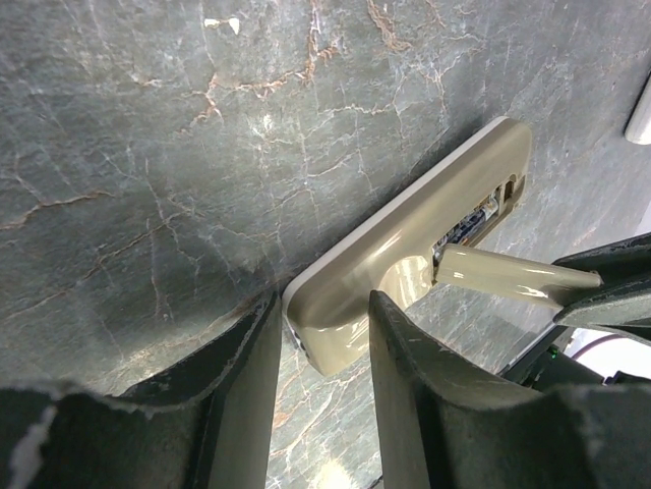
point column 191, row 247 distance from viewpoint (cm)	12.0
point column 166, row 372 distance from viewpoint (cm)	8.3
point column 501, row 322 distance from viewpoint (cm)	34.9
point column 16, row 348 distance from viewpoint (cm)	9.9
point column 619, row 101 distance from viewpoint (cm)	31.3
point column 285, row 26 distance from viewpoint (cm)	11.0
